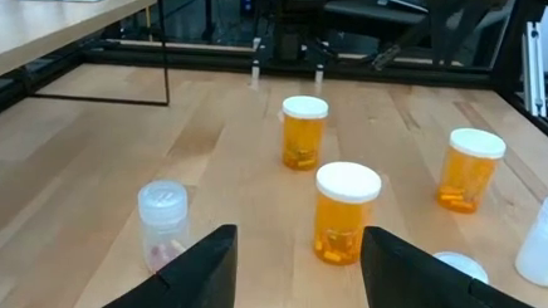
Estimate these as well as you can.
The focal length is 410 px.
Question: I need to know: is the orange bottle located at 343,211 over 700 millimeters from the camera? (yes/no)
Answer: no

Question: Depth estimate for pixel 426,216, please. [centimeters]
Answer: roughly 37.0 centimeters

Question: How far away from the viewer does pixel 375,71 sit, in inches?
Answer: roughly 28.2 inches

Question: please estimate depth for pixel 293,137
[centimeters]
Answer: roughly 41.9 centimeters

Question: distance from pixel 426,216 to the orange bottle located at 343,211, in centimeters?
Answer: roughly 12.7 centimeters

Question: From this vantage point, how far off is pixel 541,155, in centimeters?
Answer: roughly 49.8 centimeters

